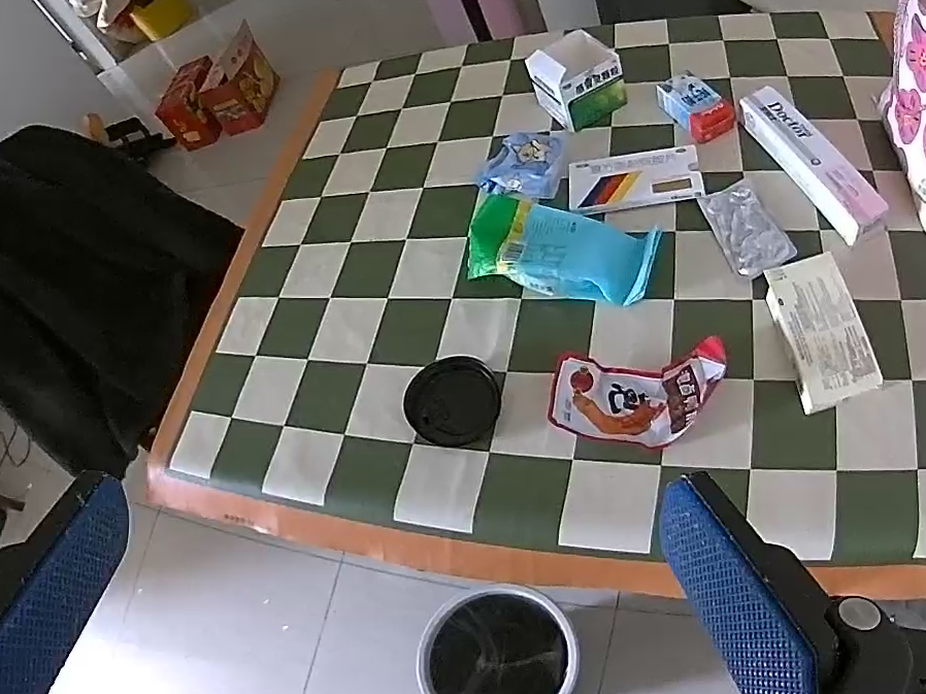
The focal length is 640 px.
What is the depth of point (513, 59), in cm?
85.9
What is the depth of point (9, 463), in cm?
193.2
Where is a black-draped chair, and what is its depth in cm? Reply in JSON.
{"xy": [58, 265], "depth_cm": 107.4}
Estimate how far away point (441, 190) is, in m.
0.765
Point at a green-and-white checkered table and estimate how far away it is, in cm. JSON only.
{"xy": [357, 254], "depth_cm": 76.3}
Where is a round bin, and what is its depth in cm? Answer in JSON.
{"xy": [496, 659], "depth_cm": 96.5}
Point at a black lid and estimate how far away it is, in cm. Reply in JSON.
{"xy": [452, 402], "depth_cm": 58.8}
